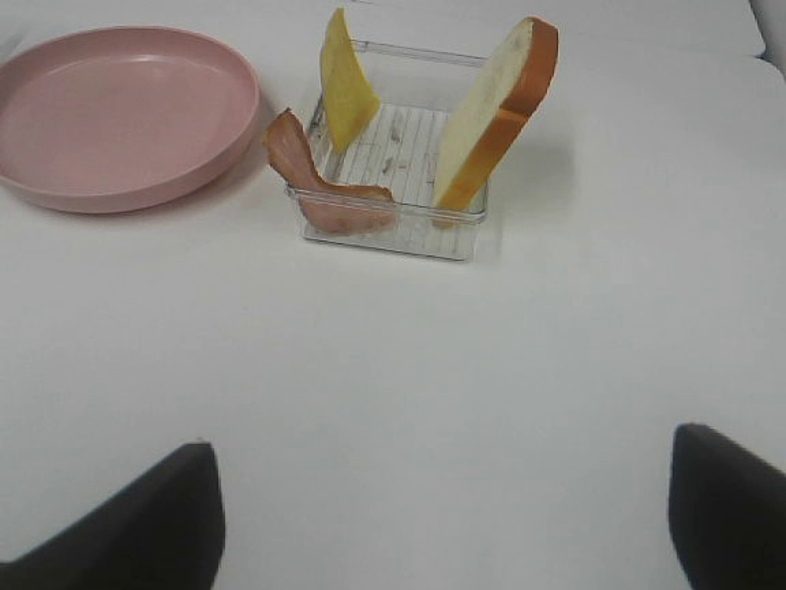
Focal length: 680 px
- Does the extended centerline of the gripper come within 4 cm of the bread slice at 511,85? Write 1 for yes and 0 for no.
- 0
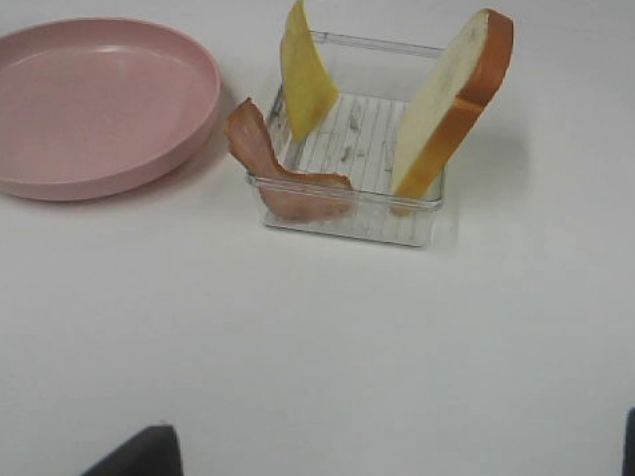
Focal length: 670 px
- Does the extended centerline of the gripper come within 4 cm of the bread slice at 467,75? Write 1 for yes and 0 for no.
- 0
